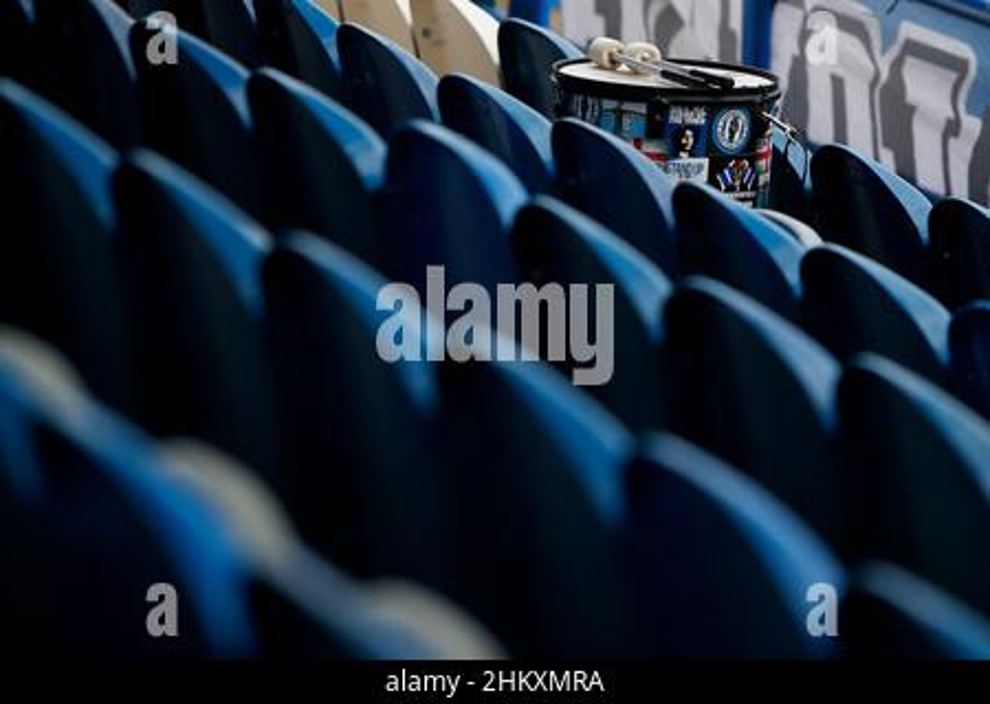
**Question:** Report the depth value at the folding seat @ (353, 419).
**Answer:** The folding seat @ (353, 419) sits about 2.7 m away.

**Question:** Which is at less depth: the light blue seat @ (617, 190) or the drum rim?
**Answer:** The light blue seat is closer.

